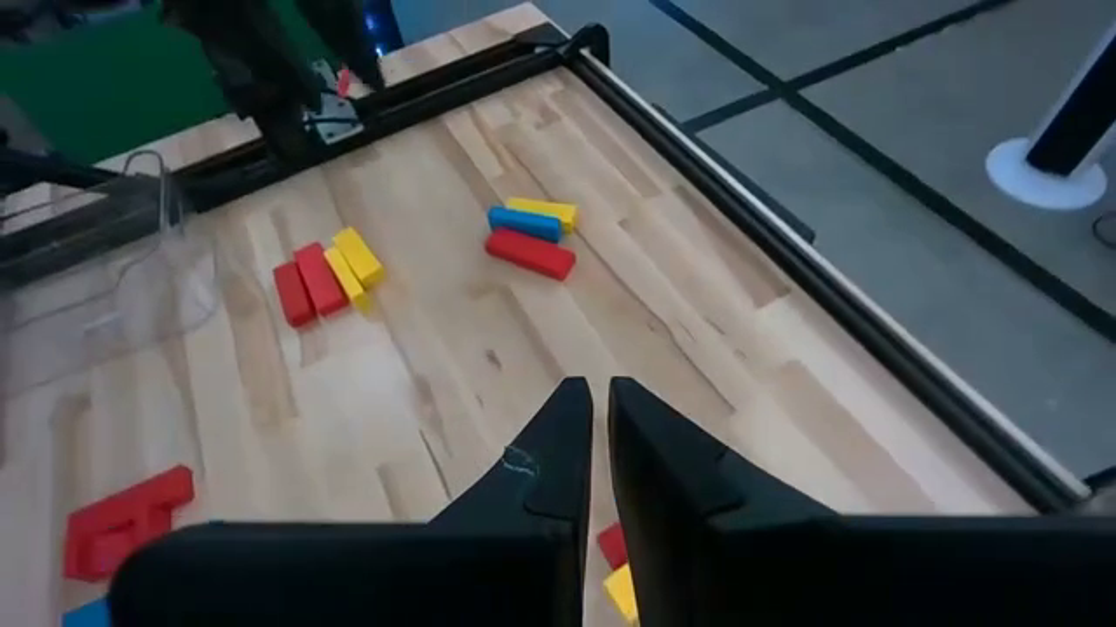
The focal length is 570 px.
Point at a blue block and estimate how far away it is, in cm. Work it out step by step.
Pixel: (536, 225)
Edges: (489, 217), (561, 231)
Span in pixels = sqrt((561 - 489)^2 + (231 - 217)^2) = 73 px
Real span ≈ 7.7 cm
Distance from the camera = focal length * real span / span in pixels = 570 * 7.7 / 73 = 60.1 cm
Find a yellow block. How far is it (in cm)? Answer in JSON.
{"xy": [367, 267], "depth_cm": 56.8}
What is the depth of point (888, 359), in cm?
46.3
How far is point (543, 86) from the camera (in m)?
0.745
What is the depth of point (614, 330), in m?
0.516
